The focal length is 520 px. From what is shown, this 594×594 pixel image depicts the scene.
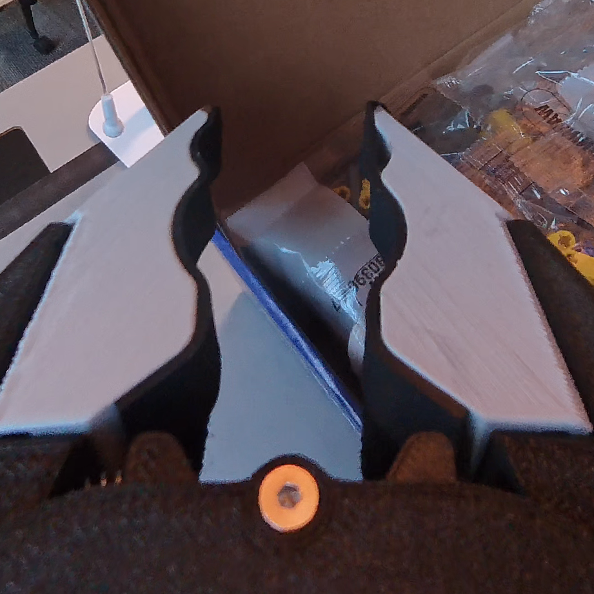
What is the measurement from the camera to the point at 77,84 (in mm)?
413

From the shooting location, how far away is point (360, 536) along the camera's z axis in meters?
0.057

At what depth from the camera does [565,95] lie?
204 millimetres

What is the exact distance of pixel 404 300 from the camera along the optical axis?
8.2cm

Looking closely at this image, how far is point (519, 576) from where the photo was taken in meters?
0.054

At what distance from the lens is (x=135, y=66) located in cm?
14.1

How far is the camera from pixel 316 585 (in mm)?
54
